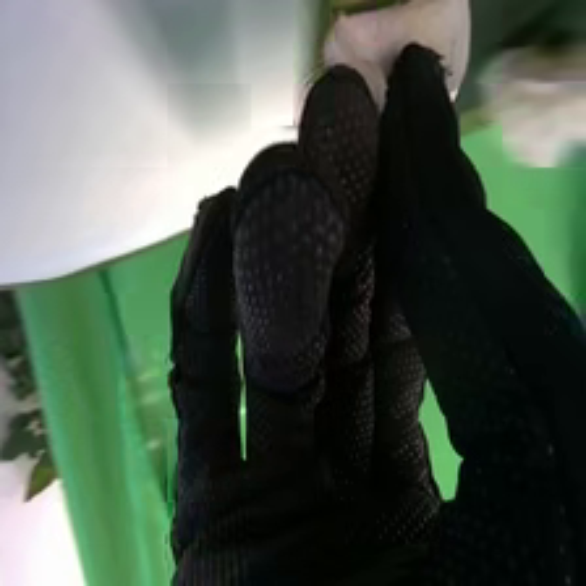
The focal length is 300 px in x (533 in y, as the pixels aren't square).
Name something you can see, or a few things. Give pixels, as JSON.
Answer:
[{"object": "pale flower", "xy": [430, 32]}]

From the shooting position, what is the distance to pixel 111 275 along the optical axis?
0.760 meters

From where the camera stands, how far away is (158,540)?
80.7 centimetres
